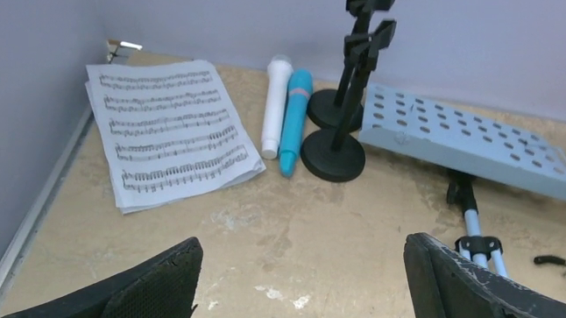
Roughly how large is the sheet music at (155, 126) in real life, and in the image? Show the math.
Actual span: about 20.7 cm
Edge pixels: (102, 140), (234, 107)
Span in pixels = sqrt((234 - 102)^2 + (140 - 107)^2) = 136 px
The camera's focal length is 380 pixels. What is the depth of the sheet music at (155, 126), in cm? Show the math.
Depth = focal length * actual span / span in pixels = 380 * 20.7 / 136 = 57.8 cm
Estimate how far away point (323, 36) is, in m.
0.717
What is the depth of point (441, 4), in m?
0.679
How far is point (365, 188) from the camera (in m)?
0.610
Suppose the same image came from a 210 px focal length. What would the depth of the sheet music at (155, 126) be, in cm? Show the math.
Depth = focal length * actual span / span in pixels = 210 * 20.7 / 136 = 32.0 cm
